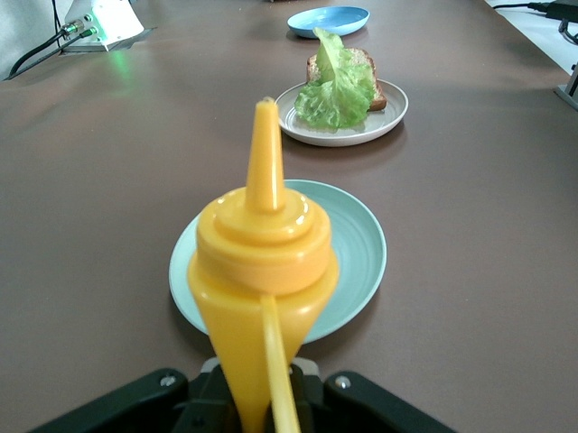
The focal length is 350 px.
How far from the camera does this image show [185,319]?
0.308m

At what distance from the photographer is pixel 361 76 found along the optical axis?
20.46 inches

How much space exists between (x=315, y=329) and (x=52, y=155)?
1.725ft

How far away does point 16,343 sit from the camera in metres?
0.309

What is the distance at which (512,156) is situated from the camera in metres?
0.424

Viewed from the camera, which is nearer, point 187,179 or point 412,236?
point 412,236

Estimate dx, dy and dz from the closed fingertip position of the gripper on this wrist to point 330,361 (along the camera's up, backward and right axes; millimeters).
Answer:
(-50, -102, 41)

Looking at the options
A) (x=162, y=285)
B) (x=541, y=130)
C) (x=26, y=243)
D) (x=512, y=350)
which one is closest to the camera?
(x=512, y=350)

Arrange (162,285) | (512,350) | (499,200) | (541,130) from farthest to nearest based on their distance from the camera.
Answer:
(541,130) → (499,200) → (162,285) → (512,350)

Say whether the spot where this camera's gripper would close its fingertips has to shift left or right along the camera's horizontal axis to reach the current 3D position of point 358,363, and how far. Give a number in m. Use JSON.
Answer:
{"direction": "right", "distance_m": 0.061}

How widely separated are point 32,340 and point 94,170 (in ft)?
0.901

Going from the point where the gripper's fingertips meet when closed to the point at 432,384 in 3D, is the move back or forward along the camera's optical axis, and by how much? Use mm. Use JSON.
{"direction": "forward", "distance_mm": 82}

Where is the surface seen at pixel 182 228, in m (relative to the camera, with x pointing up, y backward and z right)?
(-0.012, -0.394, -0.122)

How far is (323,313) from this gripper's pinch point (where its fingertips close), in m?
0.128

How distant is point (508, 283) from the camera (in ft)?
0.976

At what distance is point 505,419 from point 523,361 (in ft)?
0.152

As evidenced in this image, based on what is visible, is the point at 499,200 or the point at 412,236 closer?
the point at 412,236

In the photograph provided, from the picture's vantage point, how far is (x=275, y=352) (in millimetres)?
84

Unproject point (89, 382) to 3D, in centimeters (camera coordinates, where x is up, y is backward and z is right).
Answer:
(-13.0, -27.5, -16.0)

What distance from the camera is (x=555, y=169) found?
398 millimetres

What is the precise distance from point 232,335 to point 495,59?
739mm

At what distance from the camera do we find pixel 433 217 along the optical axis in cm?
36.4

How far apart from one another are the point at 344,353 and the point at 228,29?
3.168 ft

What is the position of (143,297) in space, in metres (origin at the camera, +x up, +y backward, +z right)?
(-0.075, -0.331, -0.141)

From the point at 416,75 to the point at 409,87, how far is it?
52 mm

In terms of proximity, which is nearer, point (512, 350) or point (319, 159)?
point (512, 350)

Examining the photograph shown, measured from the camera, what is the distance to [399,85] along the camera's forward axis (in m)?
0.597
